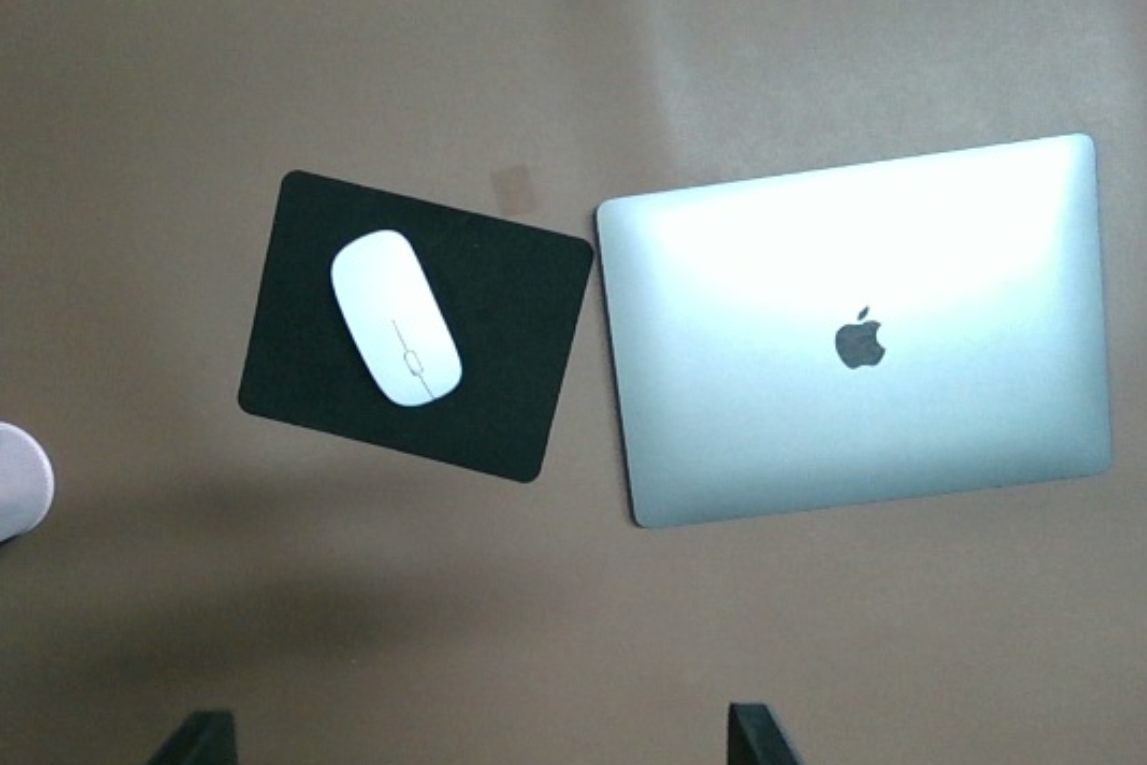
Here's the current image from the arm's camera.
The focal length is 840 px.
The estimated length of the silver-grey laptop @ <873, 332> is 301 mm.
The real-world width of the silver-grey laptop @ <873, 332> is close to 208 mm.
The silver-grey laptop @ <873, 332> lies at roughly 517 mm from the camera.
